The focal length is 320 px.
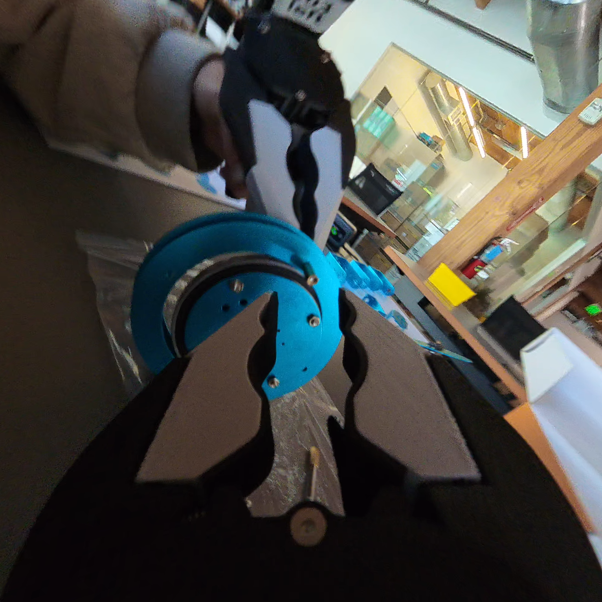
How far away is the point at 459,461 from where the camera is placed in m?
0.062

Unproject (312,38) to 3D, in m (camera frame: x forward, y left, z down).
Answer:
(0.221, -0.009, -0.170)

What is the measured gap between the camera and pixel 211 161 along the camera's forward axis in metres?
0.300

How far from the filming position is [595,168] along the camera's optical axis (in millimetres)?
3221

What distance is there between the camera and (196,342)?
6.65 inches

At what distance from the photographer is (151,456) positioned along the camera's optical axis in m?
0.065

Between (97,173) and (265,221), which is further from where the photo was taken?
(97,173)

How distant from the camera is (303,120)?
0.219 meters

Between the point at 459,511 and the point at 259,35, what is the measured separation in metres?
0.247

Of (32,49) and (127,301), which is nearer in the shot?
(127,301)

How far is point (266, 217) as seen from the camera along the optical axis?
6.53 inches

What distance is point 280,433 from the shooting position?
223mm

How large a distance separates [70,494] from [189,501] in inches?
0.87

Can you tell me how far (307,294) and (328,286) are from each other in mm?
15

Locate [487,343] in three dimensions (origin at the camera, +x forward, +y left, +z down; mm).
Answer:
(1353, -824, 193)

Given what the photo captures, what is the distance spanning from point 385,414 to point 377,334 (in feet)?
0.107

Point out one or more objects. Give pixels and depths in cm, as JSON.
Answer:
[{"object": "loose brass standoff", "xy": [314, 474], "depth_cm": 21.1}]

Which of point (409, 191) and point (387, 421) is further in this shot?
point (409, 191)
